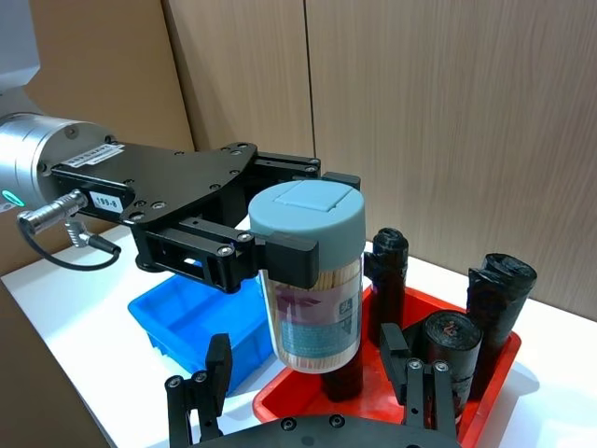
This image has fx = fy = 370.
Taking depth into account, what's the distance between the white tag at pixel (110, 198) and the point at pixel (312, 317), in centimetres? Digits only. 11.2
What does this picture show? It shows a robot gripper holding up a container over a table with plastic bins, while part of another gripper shows at the bottom edge.
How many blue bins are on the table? There is one blue bin.
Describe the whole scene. A black robot gripper holds a clear container with a light blue top above a white table. Below it are a blue bin and a red bin, and the red one has several black-wrapped objects in it. Behind the table is a light wood-grain panel, with a brown surface to the left.
